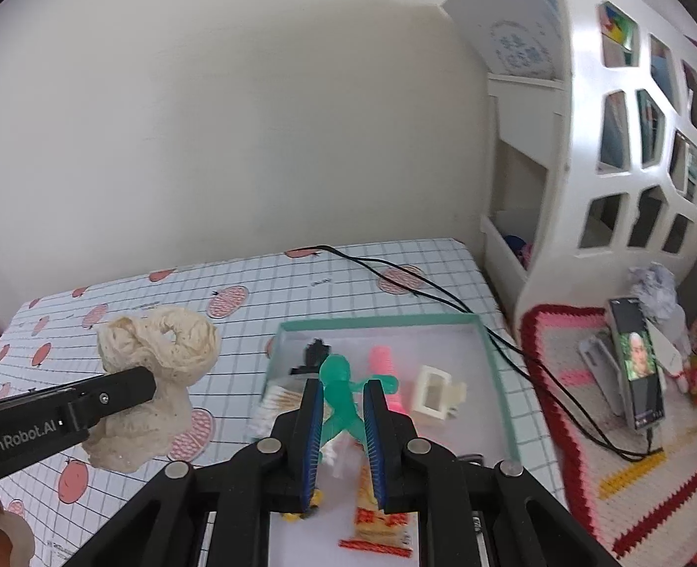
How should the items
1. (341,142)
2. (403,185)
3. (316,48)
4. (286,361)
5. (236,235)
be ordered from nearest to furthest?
1. (286,361)
2. (316,48)
3. (341,142)
4. (403,185)
5. (236,235)

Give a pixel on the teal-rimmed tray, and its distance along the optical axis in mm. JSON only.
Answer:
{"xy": [493, 355], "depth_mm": 275}

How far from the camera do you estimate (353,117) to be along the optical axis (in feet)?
1.467

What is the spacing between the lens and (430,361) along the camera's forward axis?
30.5 cm

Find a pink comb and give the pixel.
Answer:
[384,370]

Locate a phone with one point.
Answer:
(638, 360)

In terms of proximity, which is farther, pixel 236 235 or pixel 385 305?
pixel 236 235

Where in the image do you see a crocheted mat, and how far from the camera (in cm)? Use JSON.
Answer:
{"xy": [582, 385], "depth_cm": 26.4}

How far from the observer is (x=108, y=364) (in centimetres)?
11.8

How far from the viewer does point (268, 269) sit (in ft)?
1.562

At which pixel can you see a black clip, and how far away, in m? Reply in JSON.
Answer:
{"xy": [312, 355], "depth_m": 0.304}

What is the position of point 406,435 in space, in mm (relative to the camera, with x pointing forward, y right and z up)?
(84, 18, -46)

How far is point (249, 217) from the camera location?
0.555 meters

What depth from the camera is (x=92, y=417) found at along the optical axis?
3.09 inches

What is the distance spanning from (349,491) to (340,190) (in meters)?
0.466

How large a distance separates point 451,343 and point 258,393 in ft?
0.717

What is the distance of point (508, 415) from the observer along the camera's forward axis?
223 millimetres

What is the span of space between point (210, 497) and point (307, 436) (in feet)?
0.113

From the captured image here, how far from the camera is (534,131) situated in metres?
0.311

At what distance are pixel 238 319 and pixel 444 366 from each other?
0.271m

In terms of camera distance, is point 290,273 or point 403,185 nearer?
point 290,273

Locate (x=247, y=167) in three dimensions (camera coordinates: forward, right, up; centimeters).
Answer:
(49.6, -17.7, 20.9)

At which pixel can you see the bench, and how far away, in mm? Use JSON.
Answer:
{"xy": [245, 315], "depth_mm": 398}
